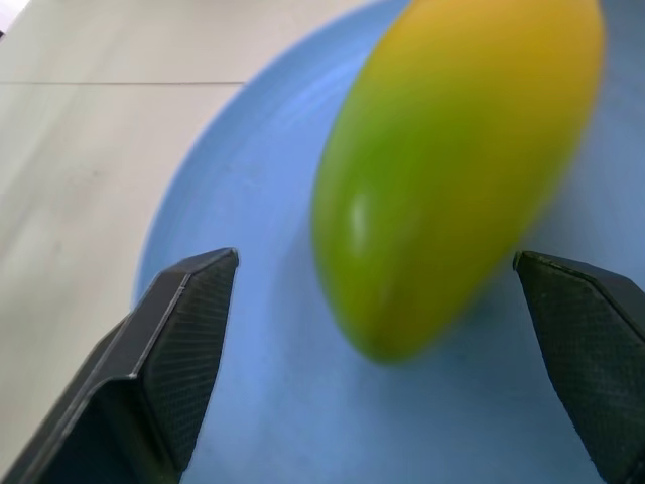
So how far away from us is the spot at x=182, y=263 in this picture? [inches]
Estimated at 3.3in.

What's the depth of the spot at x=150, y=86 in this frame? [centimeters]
About 26.0cm from the camera.

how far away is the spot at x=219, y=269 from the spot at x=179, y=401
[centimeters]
Just about 2.9cm.

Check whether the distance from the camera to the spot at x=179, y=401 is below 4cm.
No.

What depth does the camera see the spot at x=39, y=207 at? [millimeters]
Close to 259mm.

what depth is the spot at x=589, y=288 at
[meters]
The spot at x=589, y=288 sits about 0.072m away.

